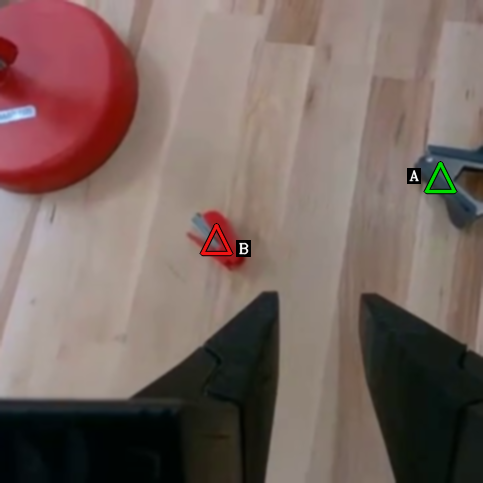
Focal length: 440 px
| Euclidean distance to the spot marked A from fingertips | 19.6cm |
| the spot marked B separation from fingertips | 18.2cm |
